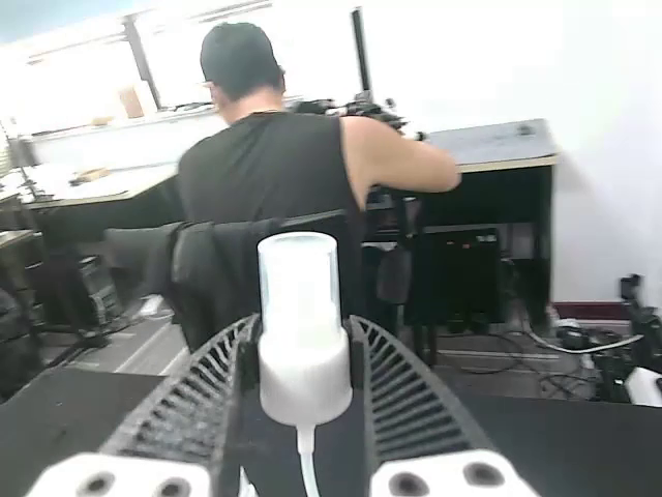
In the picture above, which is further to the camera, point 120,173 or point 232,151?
point 120,173

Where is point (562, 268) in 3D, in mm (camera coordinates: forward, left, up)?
(1863, -942, -103)

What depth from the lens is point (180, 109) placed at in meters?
2.512

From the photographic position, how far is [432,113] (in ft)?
6.015

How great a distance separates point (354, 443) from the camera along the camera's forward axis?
1.641 ft

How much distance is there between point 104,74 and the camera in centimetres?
262.5

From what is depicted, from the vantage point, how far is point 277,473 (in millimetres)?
489

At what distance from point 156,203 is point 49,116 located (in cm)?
112.0

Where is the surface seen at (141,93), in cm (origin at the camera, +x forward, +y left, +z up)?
(254.2, 98.9, 80.4)

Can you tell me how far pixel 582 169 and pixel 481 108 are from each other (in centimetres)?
42.4

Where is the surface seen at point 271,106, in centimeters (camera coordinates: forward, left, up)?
(93.3, 10.5, 27.2)

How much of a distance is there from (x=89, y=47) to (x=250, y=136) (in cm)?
224.6

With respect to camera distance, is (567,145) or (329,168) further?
(567,145)

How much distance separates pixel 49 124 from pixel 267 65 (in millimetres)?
2528

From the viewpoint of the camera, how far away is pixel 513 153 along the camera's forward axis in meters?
1.448

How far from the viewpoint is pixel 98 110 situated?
2.731m

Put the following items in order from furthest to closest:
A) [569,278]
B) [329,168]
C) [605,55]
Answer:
[569,278]
[605,55]
[329,168]

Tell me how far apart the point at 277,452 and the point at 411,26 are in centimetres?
163.1

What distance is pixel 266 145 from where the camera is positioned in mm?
841

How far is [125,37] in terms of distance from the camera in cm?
245.7

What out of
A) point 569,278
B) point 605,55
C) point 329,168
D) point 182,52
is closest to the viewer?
point 329,168

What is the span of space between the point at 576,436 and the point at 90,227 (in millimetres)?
2392

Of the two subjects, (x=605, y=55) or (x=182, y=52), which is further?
(x=182, y=52)
